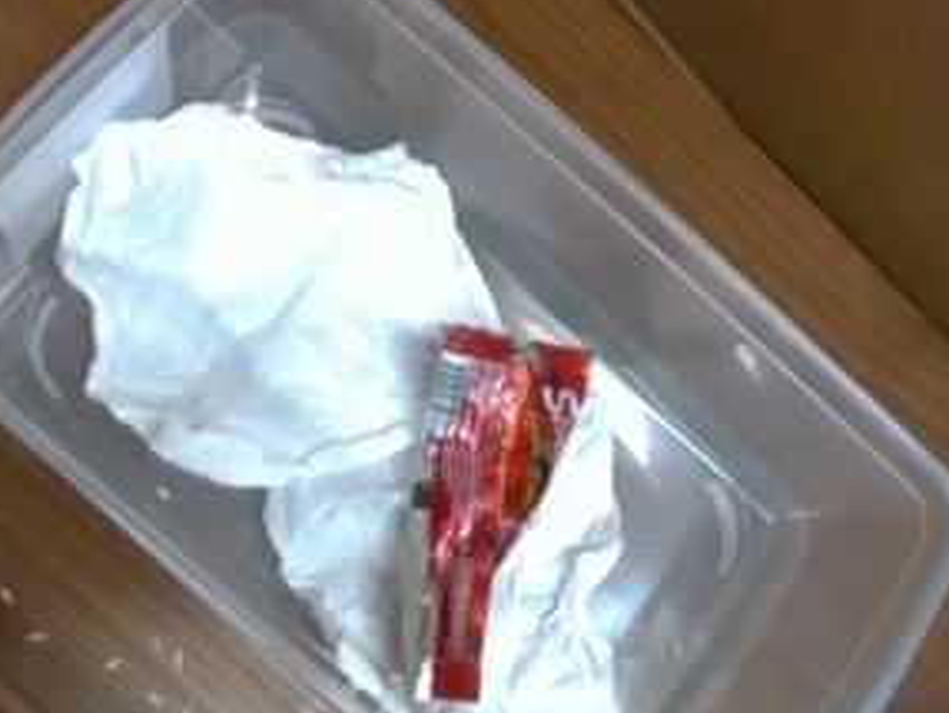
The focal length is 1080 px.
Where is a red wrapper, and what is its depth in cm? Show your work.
Location: (509, 386)
Edge pixels: (453, 697), (518, 341)
Span in pixels = sqrt((518 - 453)^2 + (697 - 341)^2) = 362 px
Physical span ≈ 13.1 cm
Distance from the camera = focal length * physical span / span in pixels = 1080 * 13.1 / 362 = 39.1 cm
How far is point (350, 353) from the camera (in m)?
0.40
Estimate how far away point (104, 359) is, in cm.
38.9
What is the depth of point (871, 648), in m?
0.35
